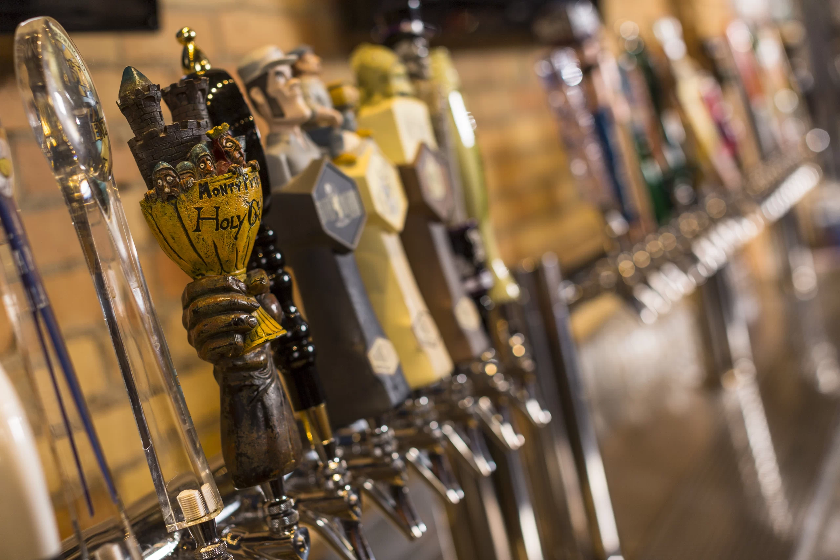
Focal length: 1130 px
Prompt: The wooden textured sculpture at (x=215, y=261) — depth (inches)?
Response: ~26.6 in

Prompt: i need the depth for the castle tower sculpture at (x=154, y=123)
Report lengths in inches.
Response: ~26.3 in

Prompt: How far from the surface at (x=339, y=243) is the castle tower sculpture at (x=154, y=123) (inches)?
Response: ~7.8 in

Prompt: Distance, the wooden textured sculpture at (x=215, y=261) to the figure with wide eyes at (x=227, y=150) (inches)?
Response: ~2.6 in

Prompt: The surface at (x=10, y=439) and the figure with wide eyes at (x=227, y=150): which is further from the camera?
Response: the figure with wide eyes at (x=227, y=150)

